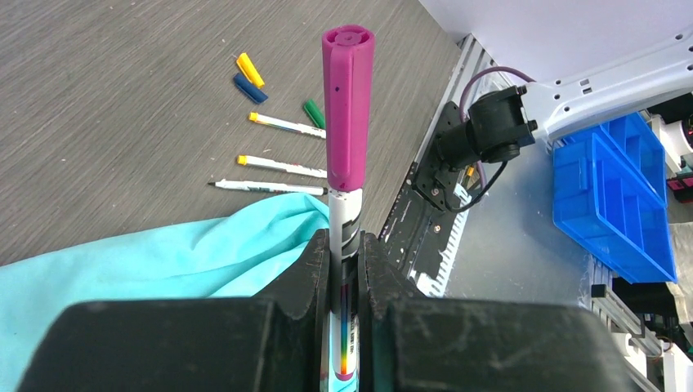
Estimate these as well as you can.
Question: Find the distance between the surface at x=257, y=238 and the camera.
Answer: 345 mm.

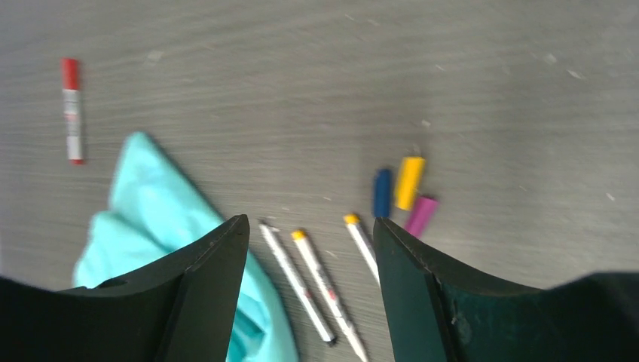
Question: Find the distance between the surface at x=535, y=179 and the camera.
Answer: 221 mm.

